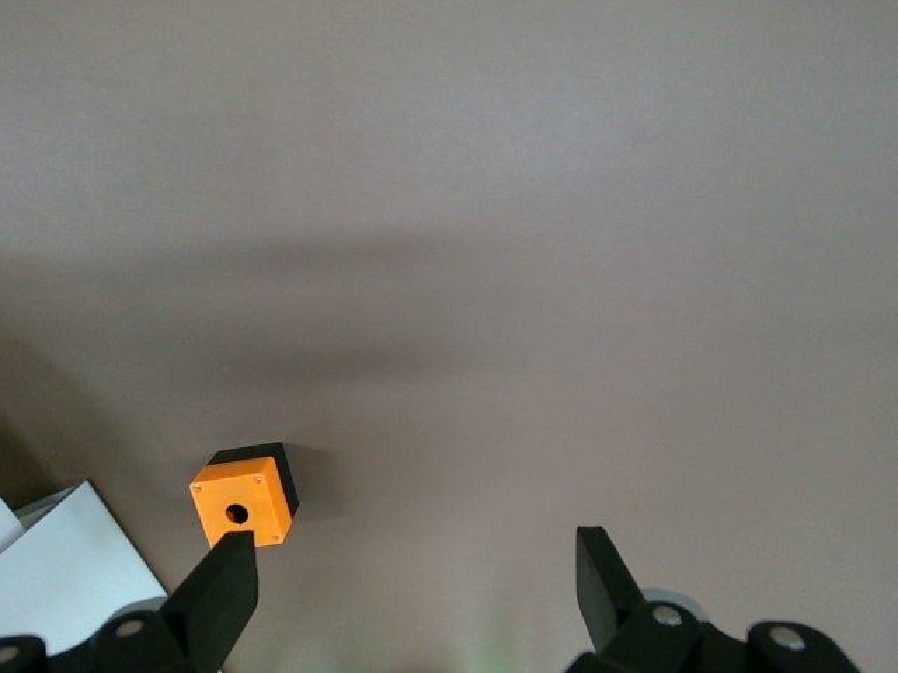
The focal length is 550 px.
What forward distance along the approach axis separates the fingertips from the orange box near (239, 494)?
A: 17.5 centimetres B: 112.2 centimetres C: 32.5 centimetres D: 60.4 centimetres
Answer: C: 32.5 centimetres
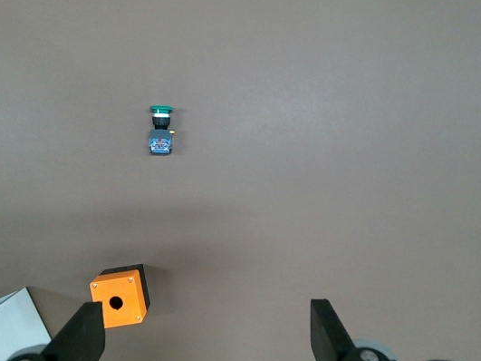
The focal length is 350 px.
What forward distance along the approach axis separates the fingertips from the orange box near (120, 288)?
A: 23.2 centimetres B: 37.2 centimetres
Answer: B: 37.2 centimetres
